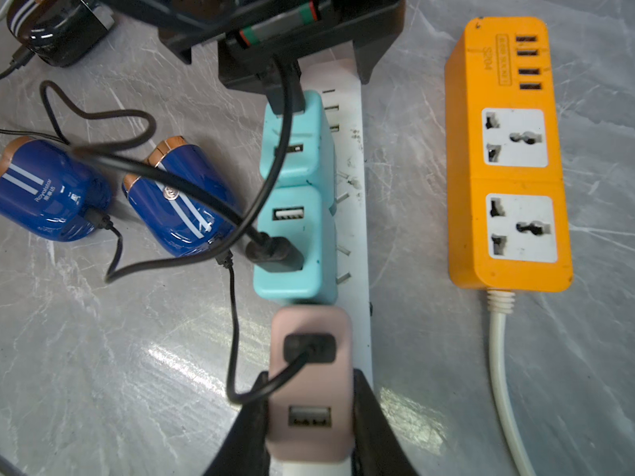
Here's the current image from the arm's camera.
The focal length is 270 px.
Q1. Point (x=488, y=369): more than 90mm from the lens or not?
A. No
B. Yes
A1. B. Yes

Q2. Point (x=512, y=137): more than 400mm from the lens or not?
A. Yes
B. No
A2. B. No

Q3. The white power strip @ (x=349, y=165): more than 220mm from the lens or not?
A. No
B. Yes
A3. A. No

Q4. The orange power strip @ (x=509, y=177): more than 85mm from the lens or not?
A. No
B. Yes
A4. B. Yes

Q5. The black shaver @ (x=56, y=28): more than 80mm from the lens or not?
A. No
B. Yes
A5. B. Yes

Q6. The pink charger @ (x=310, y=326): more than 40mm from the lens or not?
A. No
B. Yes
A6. B. Yes

